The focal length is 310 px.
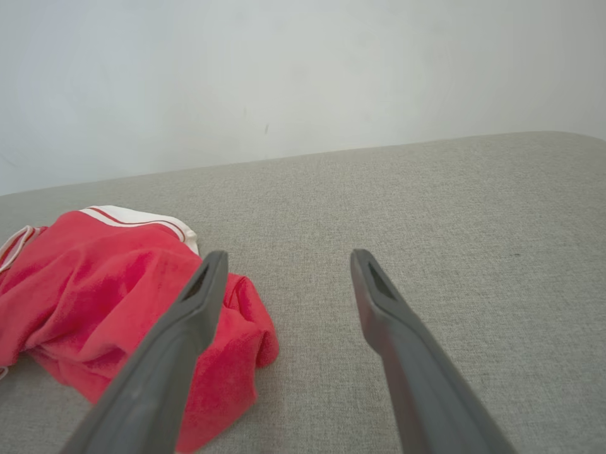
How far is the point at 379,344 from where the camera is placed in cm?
8.1

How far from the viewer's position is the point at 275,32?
0.485 meters

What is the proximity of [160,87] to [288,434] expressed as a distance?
56.9cm

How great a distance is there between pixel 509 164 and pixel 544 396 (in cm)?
25.3

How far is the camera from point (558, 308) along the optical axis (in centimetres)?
17.4

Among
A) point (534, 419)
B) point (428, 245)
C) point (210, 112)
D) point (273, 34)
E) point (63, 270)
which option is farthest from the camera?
point (210, 112)

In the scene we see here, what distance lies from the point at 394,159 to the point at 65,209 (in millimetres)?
398

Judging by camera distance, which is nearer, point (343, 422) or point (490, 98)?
point (343, 422)

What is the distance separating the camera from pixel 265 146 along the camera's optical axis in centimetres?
57.7

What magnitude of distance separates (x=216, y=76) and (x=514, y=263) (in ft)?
1.657

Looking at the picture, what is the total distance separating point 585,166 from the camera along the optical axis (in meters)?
0.308

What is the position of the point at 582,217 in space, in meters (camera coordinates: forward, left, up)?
(0.236, -0.218, 0.007)

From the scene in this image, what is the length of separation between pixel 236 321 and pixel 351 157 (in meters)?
0.293

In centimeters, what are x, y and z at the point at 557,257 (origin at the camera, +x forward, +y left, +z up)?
(20.5, -17.3, -2.1)

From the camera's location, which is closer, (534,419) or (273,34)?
(534,419)

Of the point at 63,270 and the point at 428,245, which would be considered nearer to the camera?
the point at 63,270

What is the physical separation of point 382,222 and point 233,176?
0.671ft

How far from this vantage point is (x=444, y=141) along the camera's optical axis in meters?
0.402

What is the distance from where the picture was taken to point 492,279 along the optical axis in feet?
0.646

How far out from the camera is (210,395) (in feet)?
0.413

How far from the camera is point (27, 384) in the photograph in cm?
18.0

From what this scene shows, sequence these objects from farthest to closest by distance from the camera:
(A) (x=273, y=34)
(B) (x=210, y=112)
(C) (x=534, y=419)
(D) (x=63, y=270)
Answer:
(B) (x=210, y=112) > (A) (x=273, y=34) > (D) (x=63, y=270) > (C) (x=534, y=419)

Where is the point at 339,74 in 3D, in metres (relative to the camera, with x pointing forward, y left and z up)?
(0.509, -0.059, 0.244)
